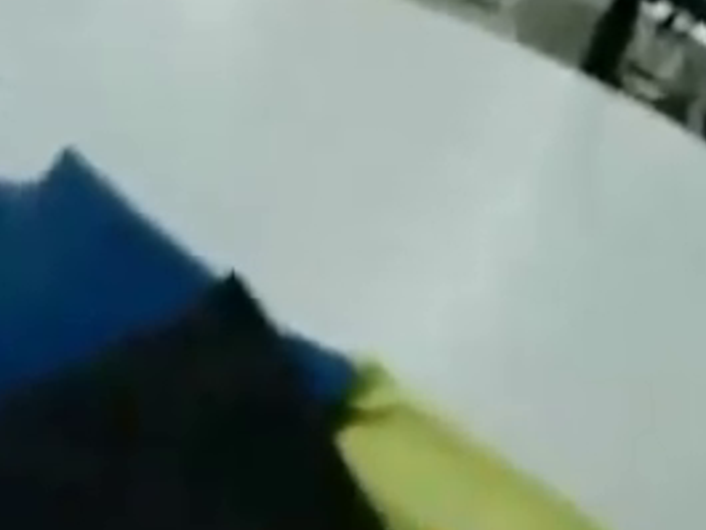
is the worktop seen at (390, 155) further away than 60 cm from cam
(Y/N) N
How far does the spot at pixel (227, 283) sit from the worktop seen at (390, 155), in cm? approx 15.0 cm
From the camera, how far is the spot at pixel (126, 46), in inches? 13.7 in or so.
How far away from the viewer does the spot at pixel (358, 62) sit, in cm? About 38.6 cm from the camera.
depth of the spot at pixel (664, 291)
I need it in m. It's about 0.246 m away.
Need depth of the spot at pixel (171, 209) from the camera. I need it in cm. It's 21.8 cm away.
